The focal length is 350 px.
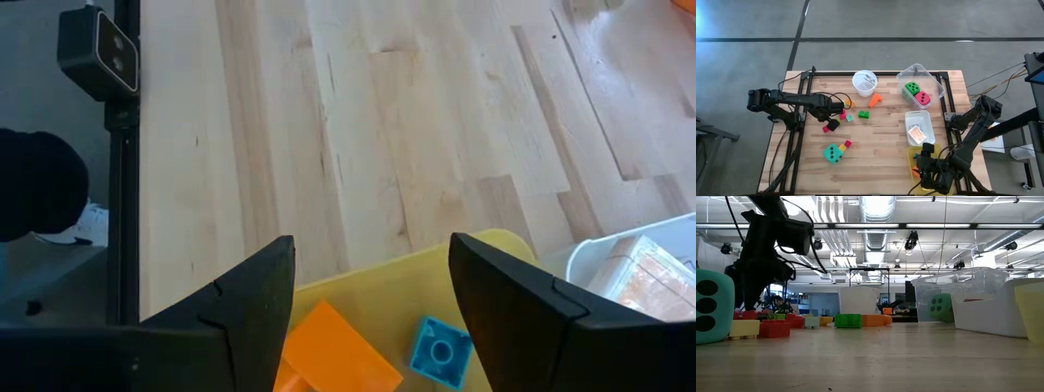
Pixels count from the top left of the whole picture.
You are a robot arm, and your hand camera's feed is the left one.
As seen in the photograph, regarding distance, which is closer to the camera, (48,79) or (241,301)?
(241,301)

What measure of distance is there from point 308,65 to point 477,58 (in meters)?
0.143

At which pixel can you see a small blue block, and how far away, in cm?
(442, 349), 21.0 cm

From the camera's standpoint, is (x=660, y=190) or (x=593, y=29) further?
(x=593, y=29)

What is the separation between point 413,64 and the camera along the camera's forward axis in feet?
0.969

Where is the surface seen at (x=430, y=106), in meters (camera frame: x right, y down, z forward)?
(0.068, -0.071, 0.284)

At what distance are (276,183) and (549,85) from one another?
0.787 feet

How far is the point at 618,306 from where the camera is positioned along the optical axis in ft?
0.209

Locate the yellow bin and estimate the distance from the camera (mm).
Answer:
(359, 280), 241 mm

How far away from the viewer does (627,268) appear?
0.676ft

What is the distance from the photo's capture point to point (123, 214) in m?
0.247

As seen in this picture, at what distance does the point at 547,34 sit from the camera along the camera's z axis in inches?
12.27

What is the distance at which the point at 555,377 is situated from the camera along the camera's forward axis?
6.1 cm

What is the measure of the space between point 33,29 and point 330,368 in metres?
1.670

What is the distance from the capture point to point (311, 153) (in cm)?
26.7

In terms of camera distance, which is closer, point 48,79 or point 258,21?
point 258,21

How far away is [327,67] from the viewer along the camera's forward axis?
0.291 m

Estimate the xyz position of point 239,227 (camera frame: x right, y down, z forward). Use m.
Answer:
(-0.075, 0.023, 0.248)

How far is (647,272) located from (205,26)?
0.365m
